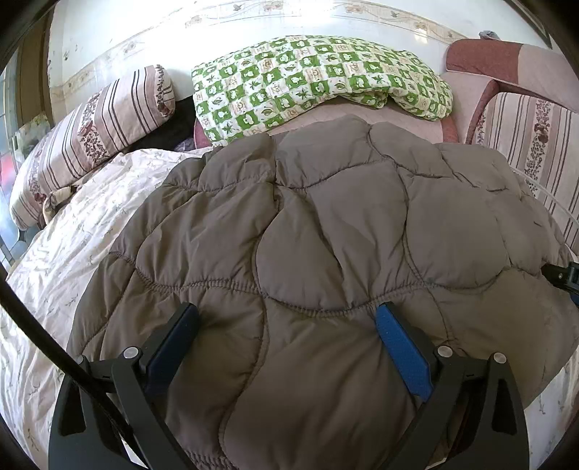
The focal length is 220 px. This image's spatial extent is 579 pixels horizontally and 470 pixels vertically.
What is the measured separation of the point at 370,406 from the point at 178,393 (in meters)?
0.085

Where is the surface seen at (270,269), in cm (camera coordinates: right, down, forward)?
(-0.9, 1.5, 11.6)

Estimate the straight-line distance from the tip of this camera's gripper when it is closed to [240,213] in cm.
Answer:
6.2

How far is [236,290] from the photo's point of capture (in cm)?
11.2

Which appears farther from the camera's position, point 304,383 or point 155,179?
point 155,179

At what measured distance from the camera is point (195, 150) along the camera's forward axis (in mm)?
506

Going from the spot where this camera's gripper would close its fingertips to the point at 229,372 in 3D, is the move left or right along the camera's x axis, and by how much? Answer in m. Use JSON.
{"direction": "left", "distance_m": 0.027}

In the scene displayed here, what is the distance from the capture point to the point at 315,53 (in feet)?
1.230

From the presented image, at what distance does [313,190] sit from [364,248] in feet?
0.182

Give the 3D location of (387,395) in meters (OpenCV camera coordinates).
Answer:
(0.043, 0.066, 0.072)

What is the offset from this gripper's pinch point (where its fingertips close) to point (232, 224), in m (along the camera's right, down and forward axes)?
(-0.034, -0.045, 0.004)

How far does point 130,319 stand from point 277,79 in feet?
1.691

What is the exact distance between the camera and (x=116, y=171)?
0.474 meters

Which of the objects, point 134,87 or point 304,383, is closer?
point 304,383

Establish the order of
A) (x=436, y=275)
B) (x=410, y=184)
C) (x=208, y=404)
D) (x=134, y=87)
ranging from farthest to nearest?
1. (x=134, y=87)
2. (x=410, y=184)
3. (x=436, y=275)
4. (x=208, y=404)

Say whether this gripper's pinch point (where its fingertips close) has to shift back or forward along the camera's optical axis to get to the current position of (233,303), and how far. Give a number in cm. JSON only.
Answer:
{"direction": "back", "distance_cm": 2.2}

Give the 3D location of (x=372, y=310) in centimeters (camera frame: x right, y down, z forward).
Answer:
(4.3, 3.5, 10.5)

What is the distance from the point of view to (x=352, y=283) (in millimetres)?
111

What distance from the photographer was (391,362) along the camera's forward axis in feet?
0.278

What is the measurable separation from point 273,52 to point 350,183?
500 millimetres

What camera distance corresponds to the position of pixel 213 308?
0.353 feet

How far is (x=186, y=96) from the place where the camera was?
640 mm

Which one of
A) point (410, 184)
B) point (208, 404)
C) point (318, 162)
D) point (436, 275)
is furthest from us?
point (318, 162)

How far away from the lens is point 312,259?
11.8 cm

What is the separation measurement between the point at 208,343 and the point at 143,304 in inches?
1.89

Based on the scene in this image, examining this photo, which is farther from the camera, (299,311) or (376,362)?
(299,311)

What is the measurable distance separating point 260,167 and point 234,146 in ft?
0.178
